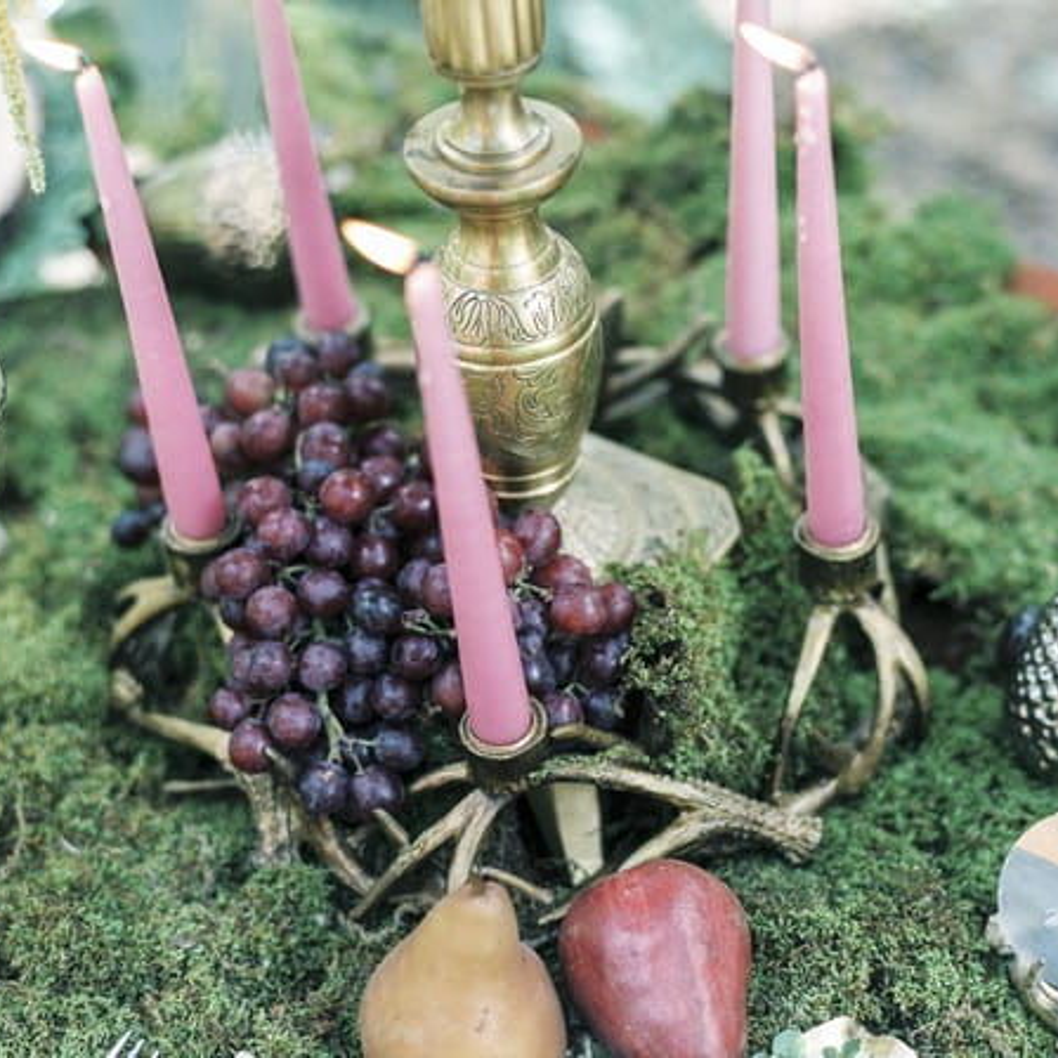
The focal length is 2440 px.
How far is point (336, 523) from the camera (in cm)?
93.2
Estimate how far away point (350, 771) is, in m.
0.927
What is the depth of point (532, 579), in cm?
92.7
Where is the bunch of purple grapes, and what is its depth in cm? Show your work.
Location: (364, 586)
Edges: (133, 402), (605, 728)
Size in the image = √((605 - 133)² + (728 - 402)²) = 574 px
Real size ≈ 21.8 cm
Depth = focal length · real size / size in the image = 2440 · 21.8 / 574 = 92.7 cm
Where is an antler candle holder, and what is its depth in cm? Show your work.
Location: (473, 773)
Edges: (119, 695), (799, 858)
Size in the image = √((799 - 119)² + (858 - 695)²) = 699 px
Real size ≈ 26.6 cm
Depth = focal length · real size / size in the image = 2440 · 26.6 / 699 = 92.9 cm
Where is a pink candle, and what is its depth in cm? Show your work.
Location: (823, 305)
Edges: (799, 46), (841, 546)
Size in the image = √((841 - 799)² + (546 - 46)²) = 502 px
Real size ≈ 18.2 cm
Depth = focal length · real size / size in the image = 2440 · 18.2 / 502 = 88.5 cm
